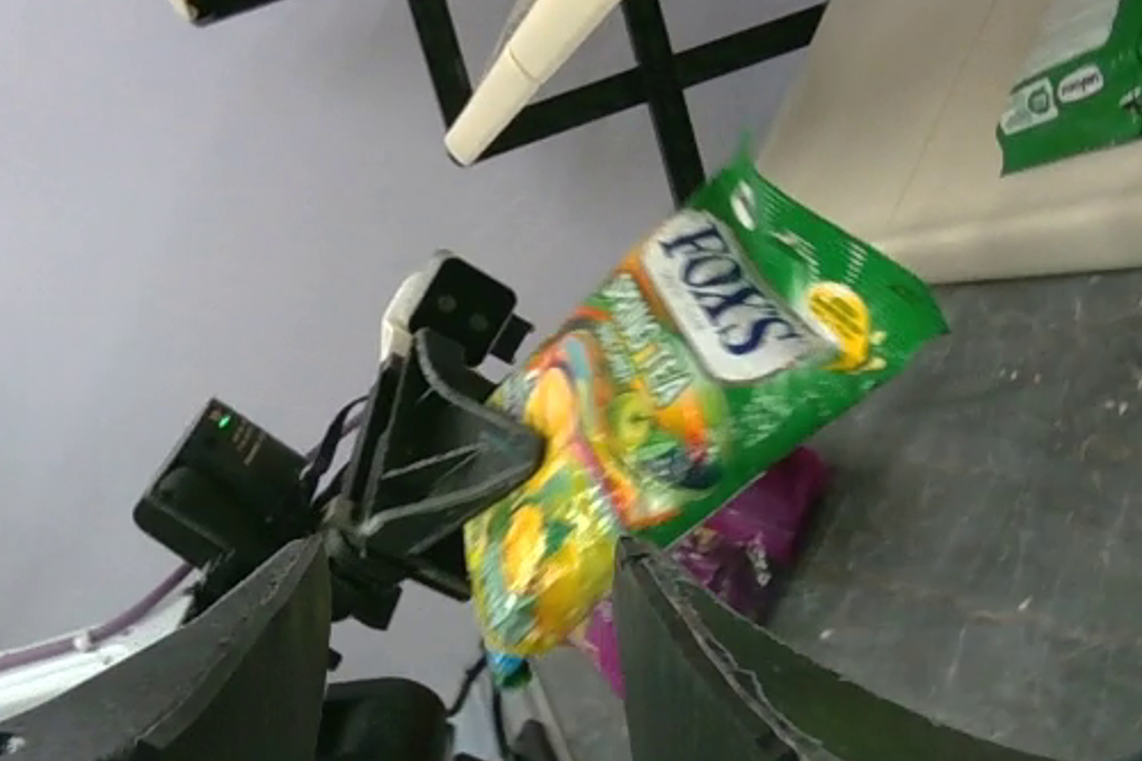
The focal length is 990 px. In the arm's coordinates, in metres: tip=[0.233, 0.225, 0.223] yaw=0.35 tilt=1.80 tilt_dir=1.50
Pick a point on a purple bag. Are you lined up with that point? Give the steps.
Purple bag: at (736, 551)
Where the gripper would land if lowered vertically: right of the picture
Offset right in the picture ≈ -0.079 m
Offset up in the picture ≈ 0.282 m
Picture right, in the arm's axes = (cos(yaw), sin(yaw)) = (cos(0.35), sin(0.35)) = (0.939, 0.343)
Picture up, in the arm's axes = (-sin(yaw), cos(yaw)) = (-0.343, 0.939)
Move = offset right × picture right + offset up × picture up = -0.079 × (0.939, 0.343) + 0.282 × (-0.343, 0.939) = (-0.171, 0.238) m
Goal = tip + move = (0.233, 0.225) + (-0.171, 0.238) = (0.062, 0.463) m
Length of the move = √((-0.171)² + 0.238²) = 0.293 m
Lined up (within 0.02 m)? 0.293 ≥ 0.02, so no
